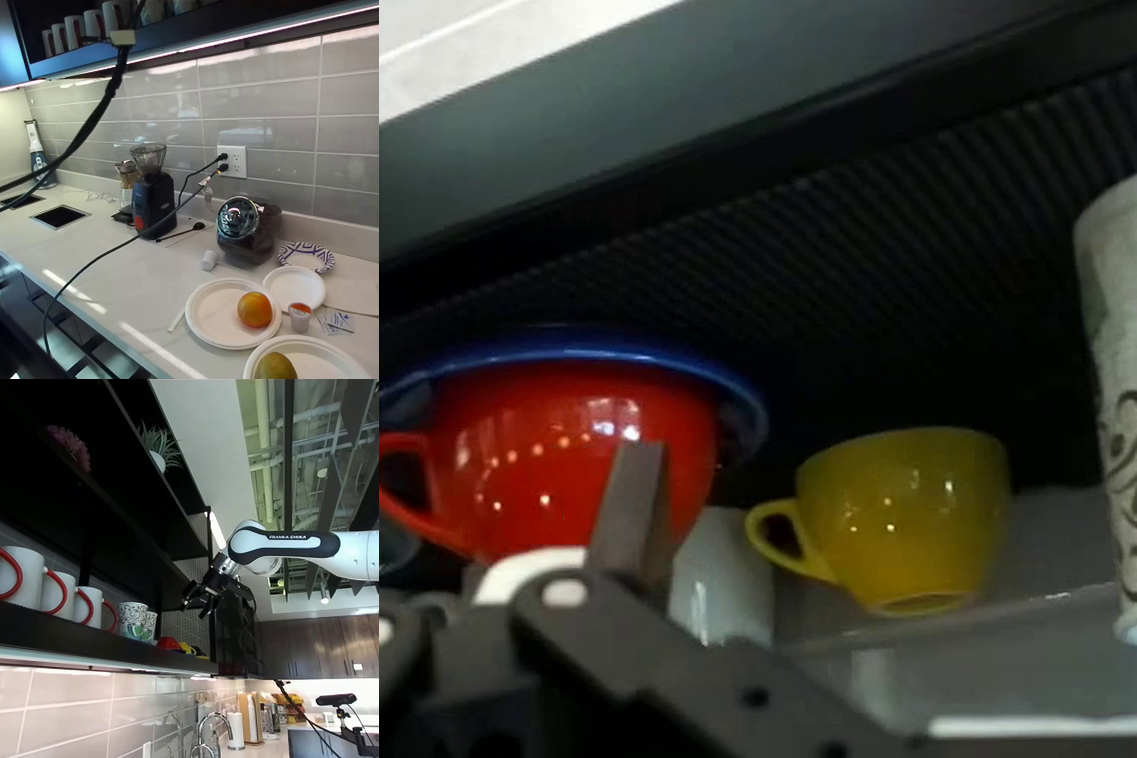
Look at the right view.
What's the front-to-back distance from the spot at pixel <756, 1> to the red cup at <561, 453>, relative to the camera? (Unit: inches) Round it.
2 inches
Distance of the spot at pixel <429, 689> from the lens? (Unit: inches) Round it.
4 inches
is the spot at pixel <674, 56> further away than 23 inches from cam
no
